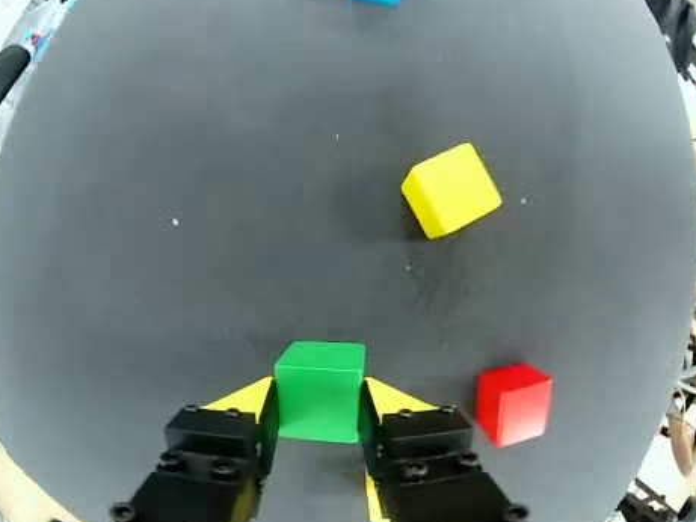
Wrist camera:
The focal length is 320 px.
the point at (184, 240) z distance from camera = 152 millimeters.
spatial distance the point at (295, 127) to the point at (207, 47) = 90 millimeters.
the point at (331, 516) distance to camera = 150 millimeters.
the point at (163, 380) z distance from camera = 151 millimeters.
